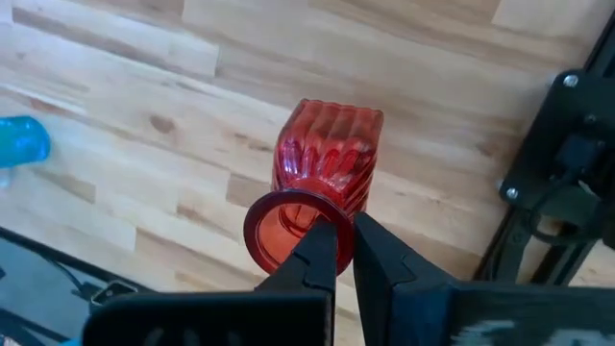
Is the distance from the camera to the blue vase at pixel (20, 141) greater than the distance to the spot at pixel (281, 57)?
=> yes
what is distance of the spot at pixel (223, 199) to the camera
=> approximately 39.1 cm
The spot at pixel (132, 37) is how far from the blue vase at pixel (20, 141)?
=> approximately 20.4 cm
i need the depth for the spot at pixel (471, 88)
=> approximately 29.9 cm
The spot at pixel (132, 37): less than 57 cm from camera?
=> yes
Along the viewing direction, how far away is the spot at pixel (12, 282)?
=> approximately 51.9 cm
